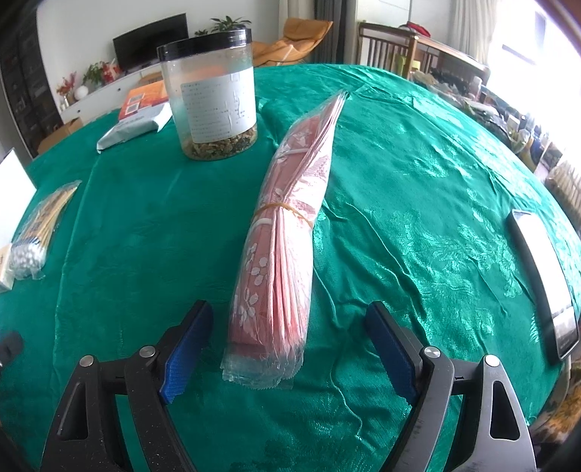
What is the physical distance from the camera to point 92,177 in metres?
0.206

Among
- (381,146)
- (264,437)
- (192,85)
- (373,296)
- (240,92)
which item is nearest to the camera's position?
(264,437)

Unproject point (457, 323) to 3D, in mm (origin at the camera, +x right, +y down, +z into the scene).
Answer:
(103, 53, 109)

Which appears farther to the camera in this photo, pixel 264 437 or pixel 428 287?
pixel 428 287

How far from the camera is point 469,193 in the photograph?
182mm

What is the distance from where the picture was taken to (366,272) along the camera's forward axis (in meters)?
0.131

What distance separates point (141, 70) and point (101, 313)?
2.844 m

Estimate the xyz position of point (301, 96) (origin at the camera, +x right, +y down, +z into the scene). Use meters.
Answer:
(0.018, -0.212, 0.309)

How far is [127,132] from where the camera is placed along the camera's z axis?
24.3cm

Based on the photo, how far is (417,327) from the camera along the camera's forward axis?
0.109 m

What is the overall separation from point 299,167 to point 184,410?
0.482 ft

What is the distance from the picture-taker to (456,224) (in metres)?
0.158

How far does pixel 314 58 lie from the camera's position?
6.564 ft

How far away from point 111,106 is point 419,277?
304.8 cm

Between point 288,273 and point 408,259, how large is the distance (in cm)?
8.7

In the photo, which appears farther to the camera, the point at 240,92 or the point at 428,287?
the point at 240,92

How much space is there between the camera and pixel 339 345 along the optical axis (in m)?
0.106

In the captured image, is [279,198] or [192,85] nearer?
[279,198]

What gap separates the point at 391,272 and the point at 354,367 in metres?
0.061

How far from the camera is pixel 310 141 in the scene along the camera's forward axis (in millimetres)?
141

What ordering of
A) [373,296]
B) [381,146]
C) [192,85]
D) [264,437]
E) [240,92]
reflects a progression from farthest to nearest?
[381,146]
[240,92]
[192,85]
[373,296]
[264,437]

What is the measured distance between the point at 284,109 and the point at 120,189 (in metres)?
0.215

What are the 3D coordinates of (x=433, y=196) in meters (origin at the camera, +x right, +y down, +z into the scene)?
(0.127, -0.036, 0.177)
